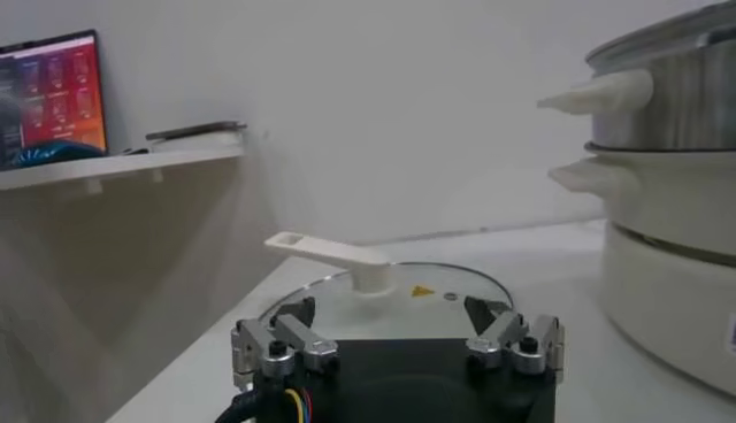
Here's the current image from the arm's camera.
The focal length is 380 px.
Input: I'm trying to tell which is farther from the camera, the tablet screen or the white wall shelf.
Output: The tablet screen
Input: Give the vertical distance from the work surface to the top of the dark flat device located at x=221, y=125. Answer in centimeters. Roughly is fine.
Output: 25 cm
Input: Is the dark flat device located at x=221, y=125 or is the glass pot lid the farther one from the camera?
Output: The dark flat device
